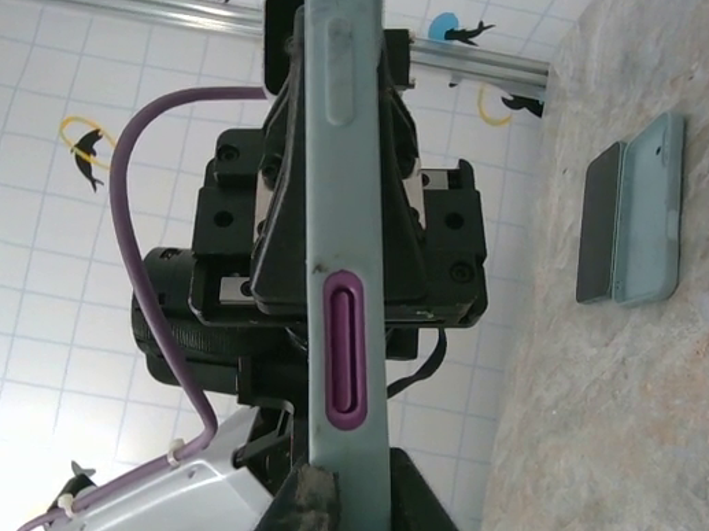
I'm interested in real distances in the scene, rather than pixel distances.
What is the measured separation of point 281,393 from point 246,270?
0.350ft

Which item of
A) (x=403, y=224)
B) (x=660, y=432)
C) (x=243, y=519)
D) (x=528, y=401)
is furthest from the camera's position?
(x=528, y=401)

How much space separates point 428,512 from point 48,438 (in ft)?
2.790

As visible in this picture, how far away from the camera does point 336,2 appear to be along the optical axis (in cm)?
8.4

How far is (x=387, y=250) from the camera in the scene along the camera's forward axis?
145 millimetres

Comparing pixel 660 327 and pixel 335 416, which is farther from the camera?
pixel 660 327

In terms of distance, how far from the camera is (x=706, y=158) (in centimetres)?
38.2

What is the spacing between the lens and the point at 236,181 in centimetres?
18.9

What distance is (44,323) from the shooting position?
30.54 inches

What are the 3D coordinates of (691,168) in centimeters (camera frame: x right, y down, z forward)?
(24.6, -7.1, 39.6)

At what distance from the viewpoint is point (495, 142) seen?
0.849 meters

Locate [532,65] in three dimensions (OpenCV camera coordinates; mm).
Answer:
(274, -308, 838)

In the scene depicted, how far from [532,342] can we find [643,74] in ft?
1.019

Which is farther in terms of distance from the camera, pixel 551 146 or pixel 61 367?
pixel 61 367

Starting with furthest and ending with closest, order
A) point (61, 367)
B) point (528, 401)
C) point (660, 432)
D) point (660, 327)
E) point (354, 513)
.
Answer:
point (61, 367) → point (528, 401) → point (660, 327) → point (660, 432) → point (354, 513)

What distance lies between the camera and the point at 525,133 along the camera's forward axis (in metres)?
0.852

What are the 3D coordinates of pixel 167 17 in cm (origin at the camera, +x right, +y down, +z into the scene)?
(-28.8, -38.4, 83.0)

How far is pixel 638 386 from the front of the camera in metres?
0.409

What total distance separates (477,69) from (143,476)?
0.744 meters

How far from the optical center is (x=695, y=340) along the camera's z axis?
1.160ft

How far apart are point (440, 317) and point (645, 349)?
0.997 feet

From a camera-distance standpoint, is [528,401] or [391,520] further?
[528,401]

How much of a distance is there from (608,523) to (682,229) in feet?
0.753
